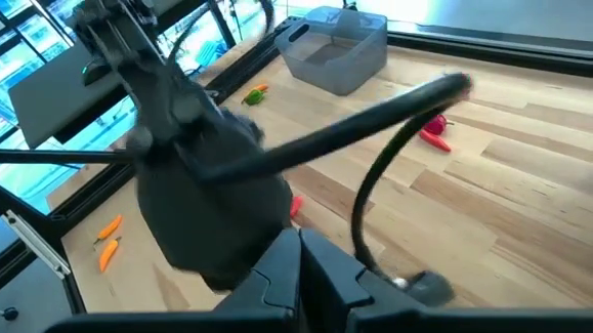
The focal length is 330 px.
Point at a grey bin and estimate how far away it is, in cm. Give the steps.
Position in the image: (337, 42)
Opposite edges: (276, 38), (386, 61)
Apparent size = sqrt((386 - 276)^2 + (61 - 38)^2) = 112 px
Real size: about 22.7 cm
Distance = focal length * real size / apparent size = 330 * 22.7 / 112 = 66.9 cm
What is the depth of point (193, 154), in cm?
14.5
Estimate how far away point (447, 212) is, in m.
0.405
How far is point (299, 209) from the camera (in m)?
0.490
